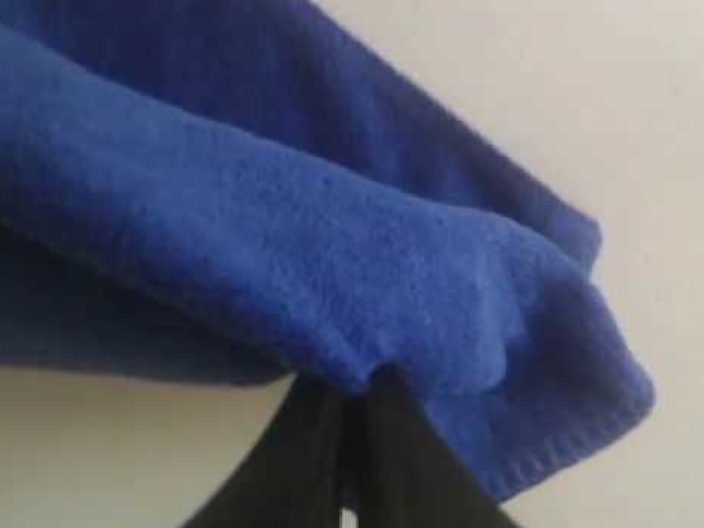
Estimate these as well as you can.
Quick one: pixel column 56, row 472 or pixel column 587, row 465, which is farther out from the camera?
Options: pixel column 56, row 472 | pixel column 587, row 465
pixel column 587, row 465

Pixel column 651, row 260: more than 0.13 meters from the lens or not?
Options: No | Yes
Yes

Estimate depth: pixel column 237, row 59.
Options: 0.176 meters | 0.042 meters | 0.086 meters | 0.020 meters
0.176 meters

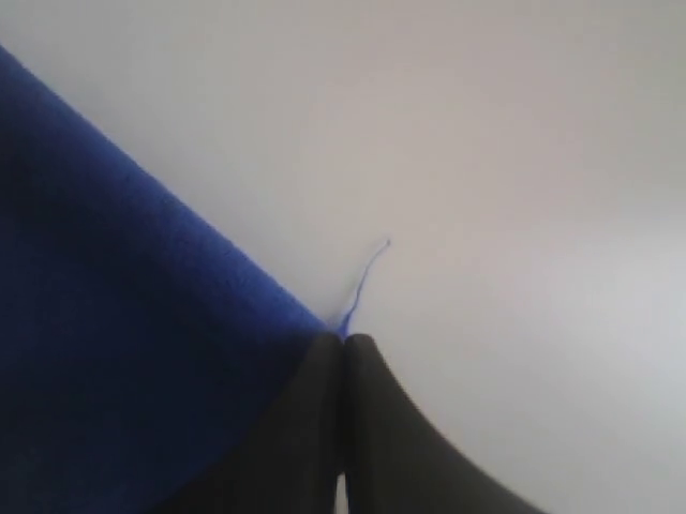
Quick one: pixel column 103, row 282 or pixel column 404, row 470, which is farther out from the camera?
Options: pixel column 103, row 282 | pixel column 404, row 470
pixel column 103, row 282

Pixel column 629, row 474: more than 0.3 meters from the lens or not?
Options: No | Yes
No

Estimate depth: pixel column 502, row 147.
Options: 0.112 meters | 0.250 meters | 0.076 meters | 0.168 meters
0.168 meters

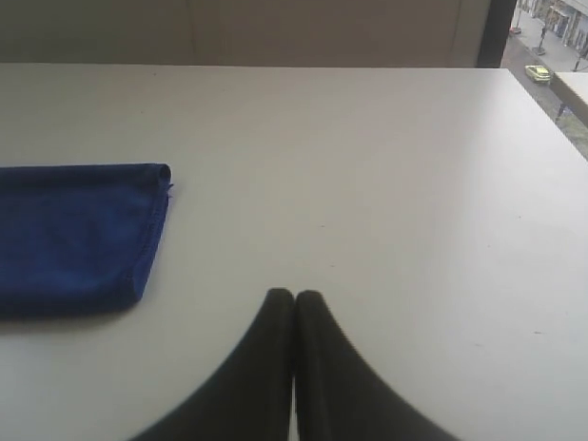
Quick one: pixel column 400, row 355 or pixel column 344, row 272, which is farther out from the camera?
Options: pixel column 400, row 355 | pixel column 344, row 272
pixel column 344, row 272

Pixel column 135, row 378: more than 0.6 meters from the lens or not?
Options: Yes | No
No

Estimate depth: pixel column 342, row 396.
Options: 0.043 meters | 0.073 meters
0.073 meters

